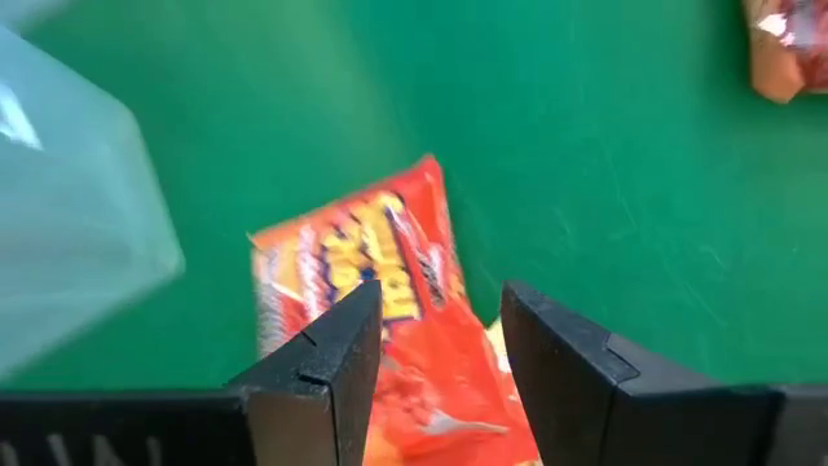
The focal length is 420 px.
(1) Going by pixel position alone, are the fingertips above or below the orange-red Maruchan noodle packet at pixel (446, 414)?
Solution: above
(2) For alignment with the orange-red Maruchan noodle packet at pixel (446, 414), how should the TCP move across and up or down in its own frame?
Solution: right by 0.4 cm; down by 7.4 cm
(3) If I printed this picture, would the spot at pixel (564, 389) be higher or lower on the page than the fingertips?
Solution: lower
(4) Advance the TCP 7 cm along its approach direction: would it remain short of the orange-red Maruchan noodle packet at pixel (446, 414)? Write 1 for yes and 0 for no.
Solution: 0
